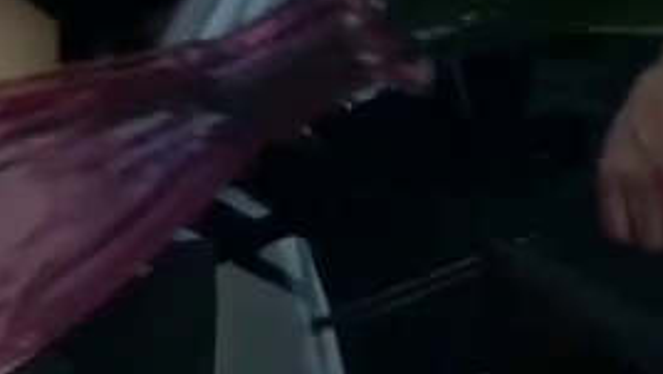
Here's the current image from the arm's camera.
<question>From the camera's viewpoint, is the spot at (105, 343) closer in than the spot at (547, 11)? Return a boolean.</question>
<answer>True</answer>
<question>Is the spot at (416, 362) located more distant from the camera compared to the spot at (315, 23)? Return a boolean.</question>
<answer>True</answer>
<question>Length of the straight line joining the spot at (176, 335) and the spot at (547, 11)? Give it in cm. Just the number.</question>
<answer>9.3</answer>
<question>How far from the spot at (105, 343) is the spot at (416, 362)? Give it in cm. Just the number.</question>
<answer>205.7</answer>
<question>how far apart the spot at (60, 144) and the spot at (315, 23)
Give it in cm. Just the number.</question>
<answer>6.4</answer>
<question>how far away is the spot at (60, 144) from the camera in this shot
Give it in cm. Just the number.</question>
<answer>17.3</answer>
